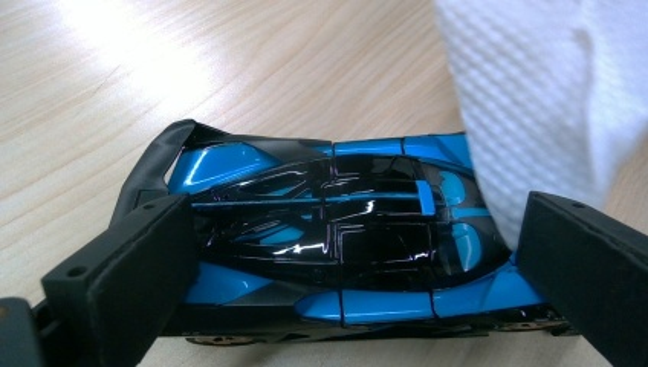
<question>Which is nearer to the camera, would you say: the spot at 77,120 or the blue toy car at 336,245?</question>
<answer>blue toy car at 336,245</answer>
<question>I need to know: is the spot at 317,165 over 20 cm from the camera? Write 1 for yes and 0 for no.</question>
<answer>0</answer>
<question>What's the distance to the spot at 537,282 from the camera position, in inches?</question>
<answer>3.1</answer>
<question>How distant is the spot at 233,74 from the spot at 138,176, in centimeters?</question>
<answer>10.0</answer>
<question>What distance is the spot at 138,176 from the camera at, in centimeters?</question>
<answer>9.5</answer>
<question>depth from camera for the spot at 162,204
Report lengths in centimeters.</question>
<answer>7.7</answer>
